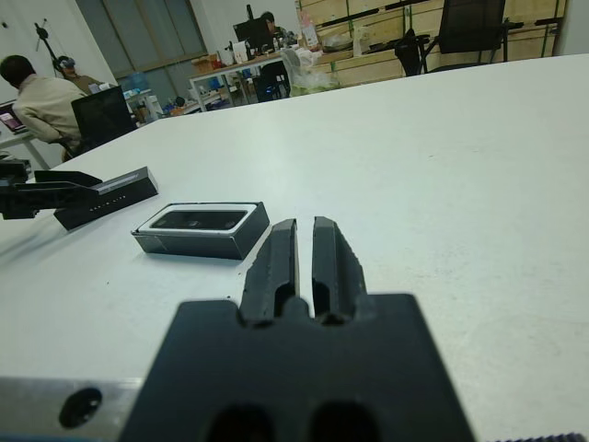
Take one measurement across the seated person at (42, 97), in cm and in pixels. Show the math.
True size ≈ 38.8 cm
Opposite edges: (26, 127), (53, 77)
Apparent size = √((53 - 26)² + (127 - 77)²) = 57 px
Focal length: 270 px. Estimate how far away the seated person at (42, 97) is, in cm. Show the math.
Distance = focal length · true size / apparent size = 270 · 38.8 / 57 = 183.8 cm
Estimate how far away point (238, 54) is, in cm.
328.6
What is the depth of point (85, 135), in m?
1.744
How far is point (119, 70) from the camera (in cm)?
355.3
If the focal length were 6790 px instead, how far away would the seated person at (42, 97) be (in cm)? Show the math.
Distance = focal length · true size / apparent size = 6790 · 38.8 / 57 = 4622.0 cm
